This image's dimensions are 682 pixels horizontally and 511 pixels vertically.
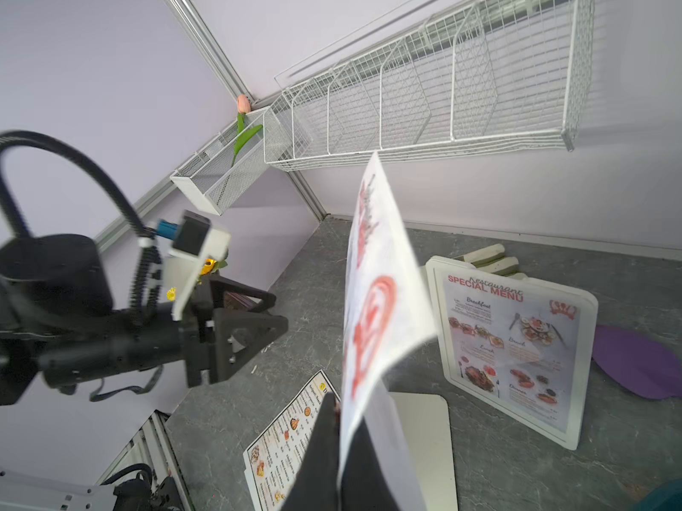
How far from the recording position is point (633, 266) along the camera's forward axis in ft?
1.443

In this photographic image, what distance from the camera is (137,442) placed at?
71.9 cm

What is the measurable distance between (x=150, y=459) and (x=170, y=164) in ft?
2.126

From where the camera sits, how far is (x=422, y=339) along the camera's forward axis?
0.216 ft

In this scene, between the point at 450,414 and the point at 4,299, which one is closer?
the point at 4,299

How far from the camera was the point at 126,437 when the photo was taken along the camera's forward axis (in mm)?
731

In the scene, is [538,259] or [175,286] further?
[538,259]

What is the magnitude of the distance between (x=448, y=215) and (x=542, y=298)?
15.39 inches

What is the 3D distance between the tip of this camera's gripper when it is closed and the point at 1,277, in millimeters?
241

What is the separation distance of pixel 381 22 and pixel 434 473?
621 mm

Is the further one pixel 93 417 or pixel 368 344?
pixel 93 417

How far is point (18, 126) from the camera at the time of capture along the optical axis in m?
0.520

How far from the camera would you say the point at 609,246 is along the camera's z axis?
47.5 cm

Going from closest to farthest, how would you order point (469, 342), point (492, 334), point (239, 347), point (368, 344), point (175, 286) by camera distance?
point (368, 344) → point (175, 286) → point (239, 347) → point (492, 334) → point (469, 342)

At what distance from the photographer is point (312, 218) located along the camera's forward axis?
1.010m

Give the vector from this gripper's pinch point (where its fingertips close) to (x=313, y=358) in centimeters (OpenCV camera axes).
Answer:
(-5.9, 15.8, 52.4)

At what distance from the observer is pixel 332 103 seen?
0.610 meters

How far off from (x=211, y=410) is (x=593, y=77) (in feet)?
2.874

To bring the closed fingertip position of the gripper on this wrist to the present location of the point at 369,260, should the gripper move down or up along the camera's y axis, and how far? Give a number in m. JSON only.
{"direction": "up", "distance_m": 0.047}

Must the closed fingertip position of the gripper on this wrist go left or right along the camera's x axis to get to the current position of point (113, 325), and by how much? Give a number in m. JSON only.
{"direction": "left", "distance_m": 0.193}

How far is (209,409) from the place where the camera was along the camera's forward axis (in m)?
0.670

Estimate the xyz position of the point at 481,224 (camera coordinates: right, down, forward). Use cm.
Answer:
(29.4, -6.1, 60.7)

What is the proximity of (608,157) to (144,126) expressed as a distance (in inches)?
34.51

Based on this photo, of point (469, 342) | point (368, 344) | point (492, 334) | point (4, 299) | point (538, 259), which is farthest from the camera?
point (538, 259)

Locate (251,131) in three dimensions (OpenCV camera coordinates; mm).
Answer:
(-237, -308, 749)

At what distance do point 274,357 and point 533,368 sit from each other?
52.0 cm

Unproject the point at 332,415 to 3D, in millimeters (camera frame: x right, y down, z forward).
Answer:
(-2, 42, 81)
